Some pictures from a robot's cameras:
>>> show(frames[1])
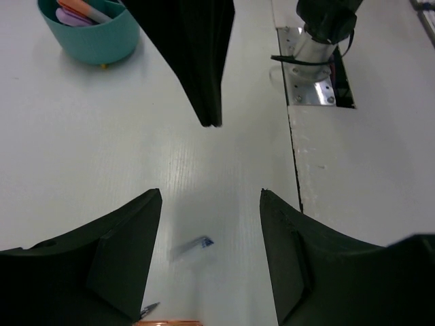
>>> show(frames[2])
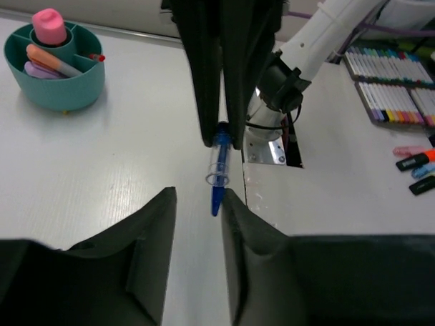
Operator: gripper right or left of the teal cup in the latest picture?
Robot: Right
